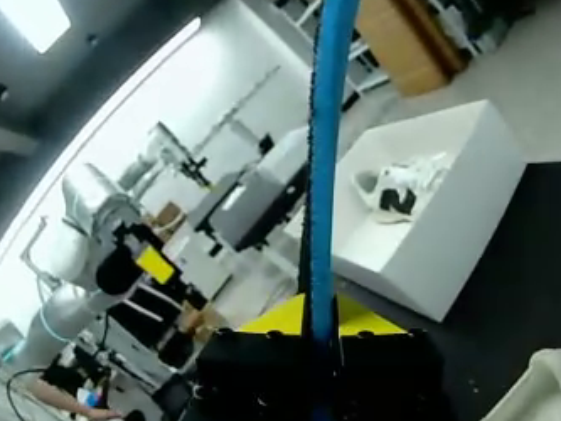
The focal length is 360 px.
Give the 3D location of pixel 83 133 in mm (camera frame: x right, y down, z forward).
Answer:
(-2617, -917, 4106)

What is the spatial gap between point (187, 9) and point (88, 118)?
2.022m

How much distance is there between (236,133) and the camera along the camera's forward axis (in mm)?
4111

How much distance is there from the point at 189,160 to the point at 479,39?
2.696m

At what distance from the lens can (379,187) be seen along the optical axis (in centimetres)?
66.3

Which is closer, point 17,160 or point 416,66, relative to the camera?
point 416,66

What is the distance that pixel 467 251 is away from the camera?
17.58 inches

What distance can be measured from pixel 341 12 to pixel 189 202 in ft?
14.064

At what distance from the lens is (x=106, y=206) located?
1.620ft

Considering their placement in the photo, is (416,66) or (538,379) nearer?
(538,379)

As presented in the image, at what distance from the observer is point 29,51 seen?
2.864 metres

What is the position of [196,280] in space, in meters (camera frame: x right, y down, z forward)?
(-0.922, 0.769, 3.777)

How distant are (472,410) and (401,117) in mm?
3287

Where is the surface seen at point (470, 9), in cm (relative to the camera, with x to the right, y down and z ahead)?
(177.2, -187.5, 261.7)

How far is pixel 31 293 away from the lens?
4007 mm

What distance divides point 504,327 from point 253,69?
474.1 centimetres

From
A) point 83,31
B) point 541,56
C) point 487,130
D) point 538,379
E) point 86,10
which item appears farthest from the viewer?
point 83,31

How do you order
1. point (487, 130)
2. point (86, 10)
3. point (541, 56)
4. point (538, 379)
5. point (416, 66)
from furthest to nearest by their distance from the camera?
1. point (86, 10)
2. point (416, 66)
3. point (541, 56)
4. point (487, 130)
5. point (538, 379)

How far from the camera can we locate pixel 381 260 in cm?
64.7

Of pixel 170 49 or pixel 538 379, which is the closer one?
pixel 538 379

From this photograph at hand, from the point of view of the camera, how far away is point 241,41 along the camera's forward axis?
14.795 ft

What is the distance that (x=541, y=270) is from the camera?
0.354m

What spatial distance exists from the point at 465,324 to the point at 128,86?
15.526ft
